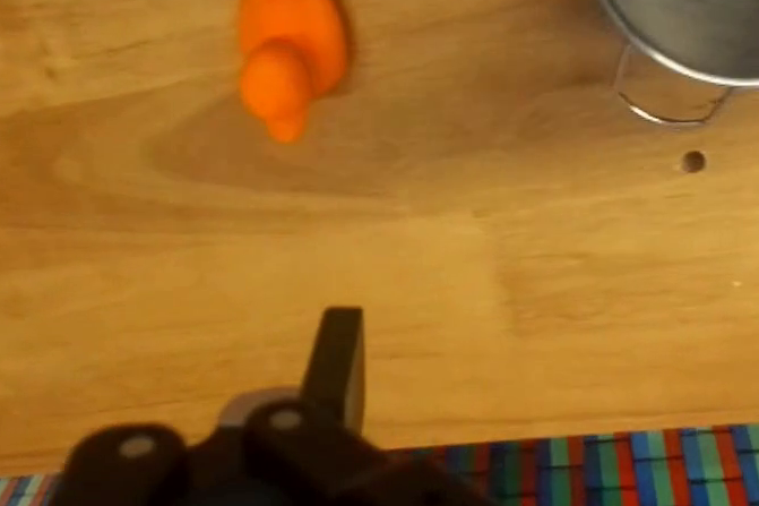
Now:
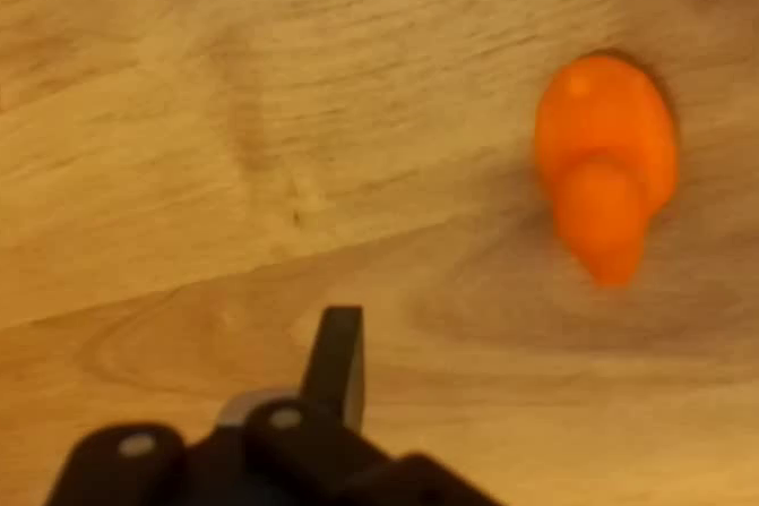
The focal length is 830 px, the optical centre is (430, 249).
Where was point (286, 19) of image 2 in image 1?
out of view
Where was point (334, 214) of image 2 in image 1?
[82, 72]
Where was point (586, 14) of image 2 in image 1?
out of view
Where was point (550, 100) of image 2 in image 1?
out of view
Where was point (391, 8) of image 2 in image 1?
out of view
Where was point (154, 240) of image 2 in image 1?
out of view
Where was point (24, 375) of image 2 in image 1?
out of view
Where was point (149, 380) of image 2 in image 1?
out of view
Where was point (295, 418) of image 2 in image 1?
on the gripper
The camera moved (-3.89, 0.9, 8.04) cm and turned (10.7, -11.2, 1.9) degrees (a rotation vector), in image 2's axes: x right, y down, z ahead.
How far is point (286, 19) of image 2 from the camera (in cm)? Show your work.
Same point in image 1: out of view, so can't triangulate
Depth by eye ≈ 24.3 cm
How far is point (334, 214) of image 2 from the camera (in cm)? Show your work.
Same point in image 1: (82, 72)
Lens distortion: small
Without the rotation = (82, 72) rotated by (-10.7, 11.2, -1.9) degrees = (263, 244)
Disparity in x = 263 − 334 = -71 px
Pixels from centre = 263 − 430 = -167 px
Depth = (focal length × move right − pixels from centre × move ahead) ÷ disparity = (830 × (-3.89) − (-167) × 8.04) ÷ (-71) = (-3228.7 − (-1342.68)) ÷ (-71) = -1886.02 ÷ (-71) = 26.6 cm
